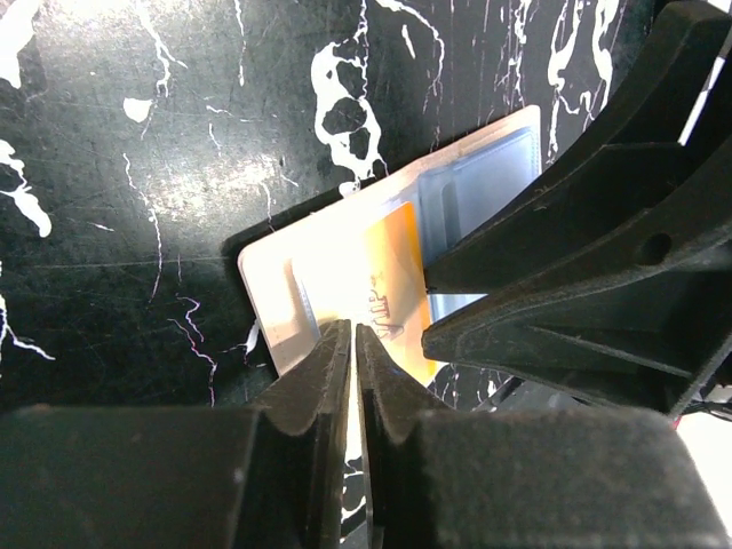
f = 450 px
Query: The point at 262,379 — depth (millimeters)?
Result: Looks like 156 millimeters.
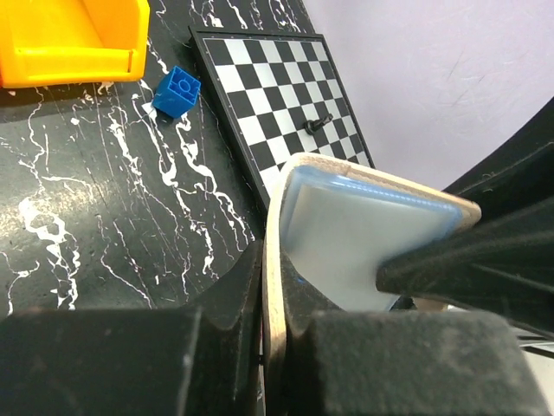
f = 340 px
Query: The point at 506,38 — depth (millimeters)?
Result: Looks like 501 millimeters.
